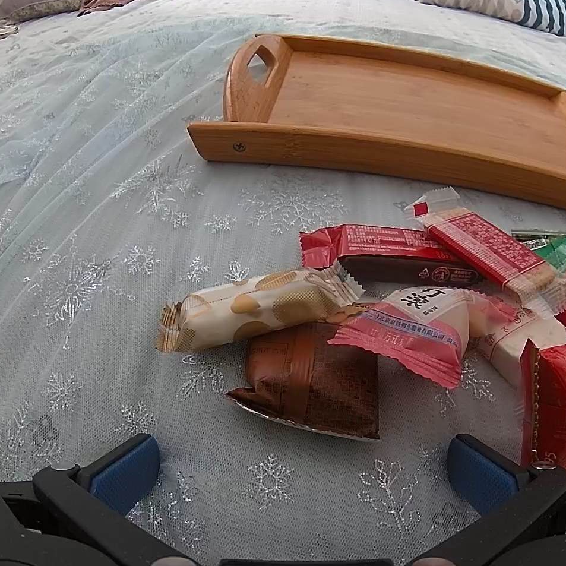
### Exceeds 3.4 centimetres in width: the brown snack pack at (310, 383)?
Yes

### Pick the farther one: the brown snack pack at (310, 383) or the wooden tray at (340, 104).
The wooden tray

